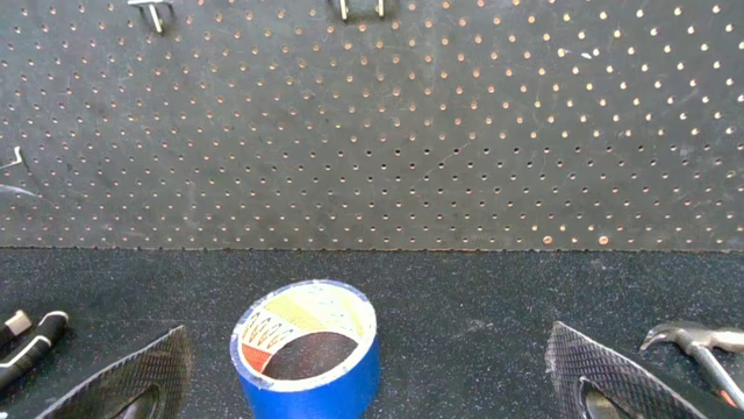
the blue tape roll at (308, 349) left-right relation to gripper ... left
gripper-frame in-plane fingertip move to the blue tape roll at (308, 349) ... 4.9 cm left, then 15.5 cm down
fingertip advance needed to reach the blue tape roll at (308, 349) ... 13.1 cm
